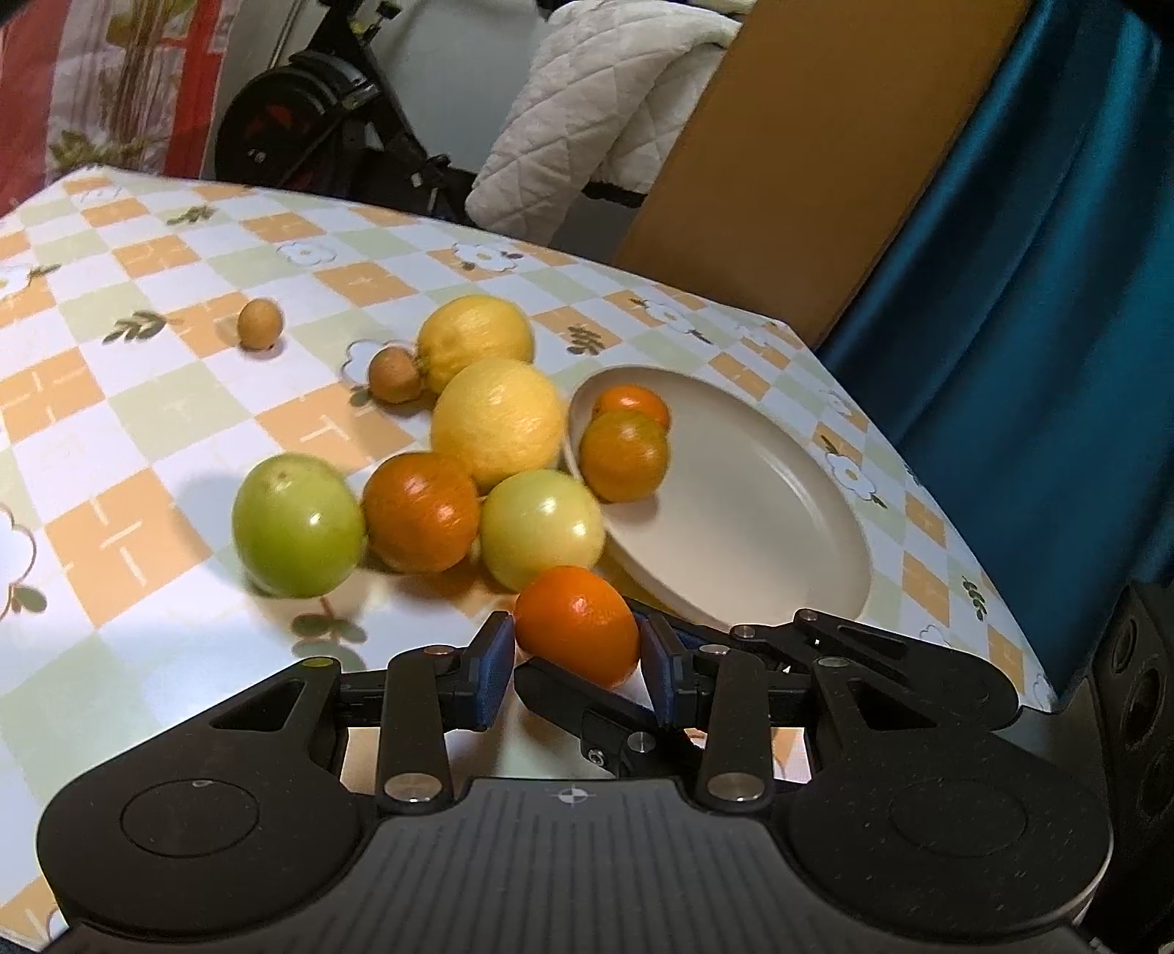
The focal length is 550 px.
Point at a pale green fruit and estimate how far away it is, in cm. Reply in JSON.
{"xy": [541, 529], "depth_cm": 19.2}
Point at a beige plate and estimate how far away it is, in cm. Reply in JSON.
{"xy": [771, 514], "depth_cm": 31.4}
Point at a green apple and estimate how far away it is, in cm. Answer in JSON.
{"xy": [298, 533], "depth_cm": 14.9}
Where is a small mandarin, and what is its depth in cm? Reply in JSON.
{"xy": [578, 624], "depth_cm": 14.6}
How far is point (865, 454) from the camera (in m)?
0.469
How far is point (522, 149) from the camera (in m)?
0.722
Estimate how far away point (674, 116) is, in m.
0.709
